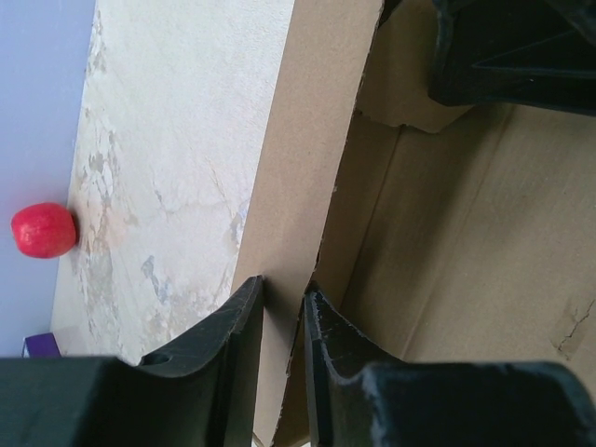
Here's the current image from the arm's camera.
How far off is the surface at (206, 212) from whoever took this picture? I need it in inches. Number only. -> 12.7
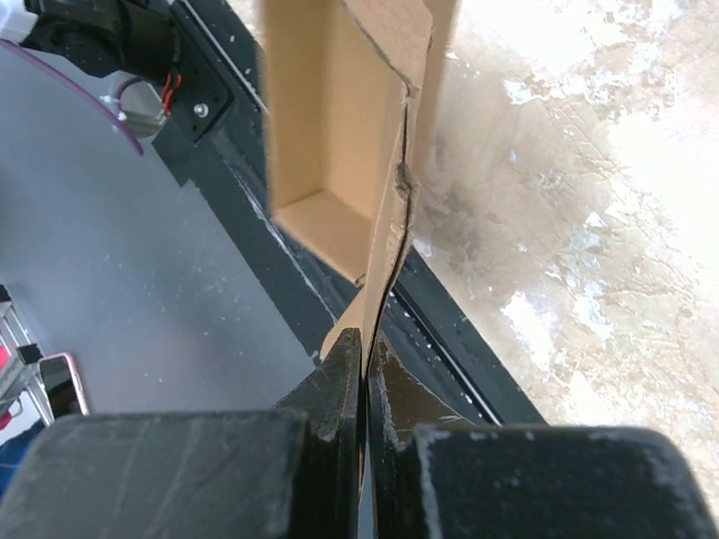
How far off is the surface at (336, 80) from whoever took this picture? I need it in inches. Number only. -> 10.4
